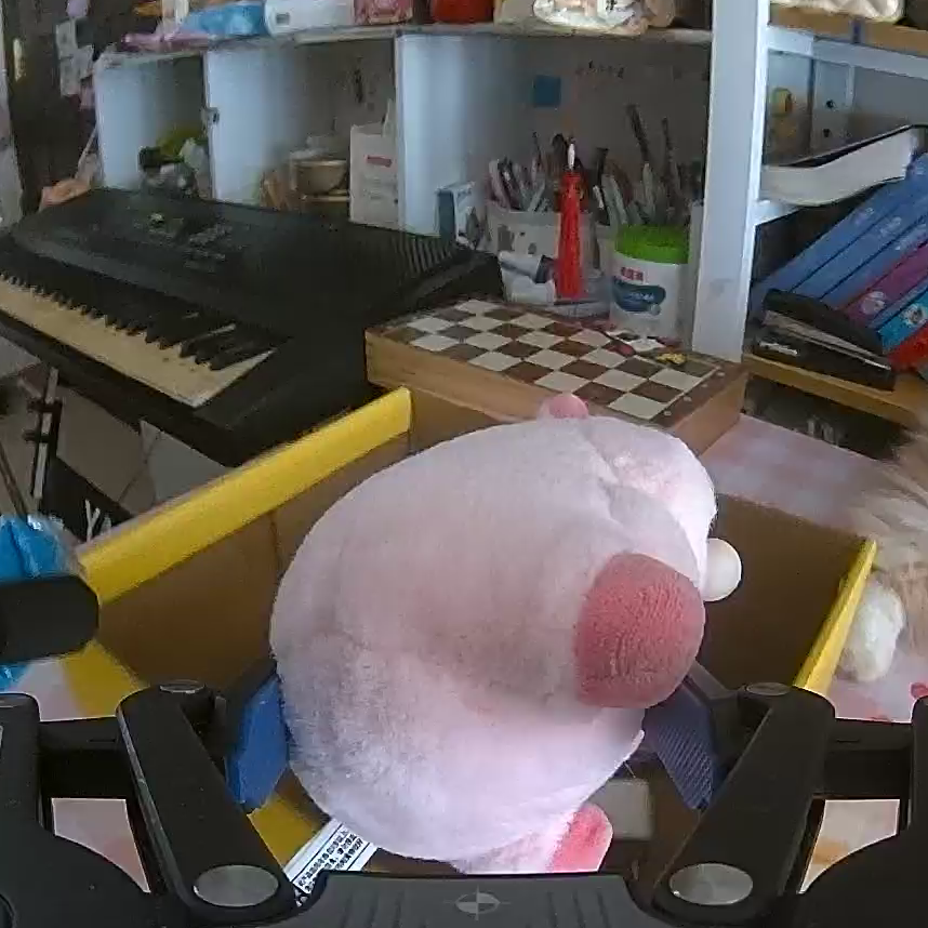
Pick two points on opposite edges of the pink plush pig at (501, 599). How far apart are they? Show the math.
Actual size ≈ 7.3 cm
Edges: (380, 845), (591, 417)
Size in pixels = √((591 - 380)² + (845 - 417)²) = 477 px
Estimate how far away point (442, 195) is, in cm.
91.2
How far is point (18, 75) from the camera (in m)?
1.957
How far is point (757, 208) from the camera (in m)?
0.584
